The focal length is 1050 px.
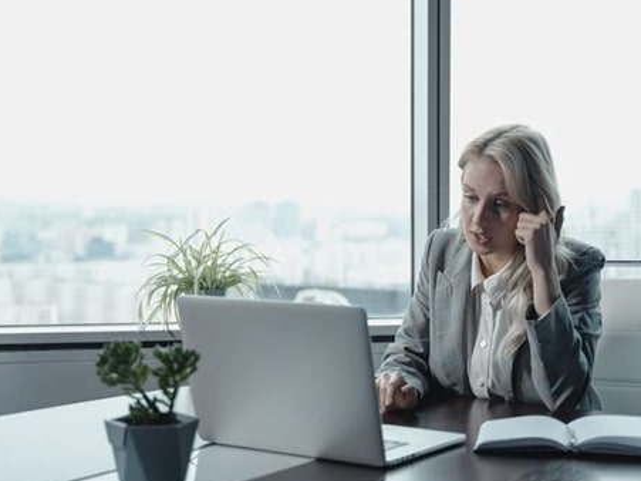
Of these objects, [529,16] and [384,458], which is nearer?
[384,458]

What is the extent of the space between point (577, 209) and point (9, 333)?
6.43 feet

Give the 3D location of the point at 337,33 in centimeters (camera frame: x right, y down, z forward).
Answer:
(6, -72, 362)

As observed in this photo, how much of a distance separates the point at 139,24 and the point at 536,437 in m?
2.33

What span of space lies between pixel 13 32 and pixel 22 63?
10 centimetres

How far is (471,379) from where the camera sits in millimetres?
2302

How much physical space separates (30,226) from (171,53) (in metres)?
0.74

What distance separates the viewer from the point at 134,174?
351 cm

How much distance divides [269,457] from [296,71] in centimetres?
219

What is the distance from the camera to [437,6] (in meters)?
3.51

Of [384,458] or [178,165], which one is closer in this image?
[384,458]

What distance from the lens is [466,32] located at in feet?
11.8

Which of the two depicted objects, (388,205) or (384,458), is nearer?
(384,458)

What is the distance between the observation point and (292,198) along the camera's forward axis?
3627 mm

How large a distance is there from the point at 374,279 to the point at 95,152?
41.0 inches

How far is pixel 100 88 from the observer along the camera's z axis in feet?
11.4

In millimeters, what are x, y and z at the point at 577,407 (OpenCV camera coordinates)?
(527, 342, 2130)

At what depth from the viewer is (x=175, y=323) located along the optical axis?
331 cm

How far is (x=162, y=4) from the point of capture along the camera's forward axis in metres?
3.50

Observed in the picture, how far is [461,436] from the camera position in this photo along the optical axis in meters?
1.74

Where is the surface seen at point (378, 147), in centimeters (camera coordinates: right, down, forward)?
(20, -33, 366)
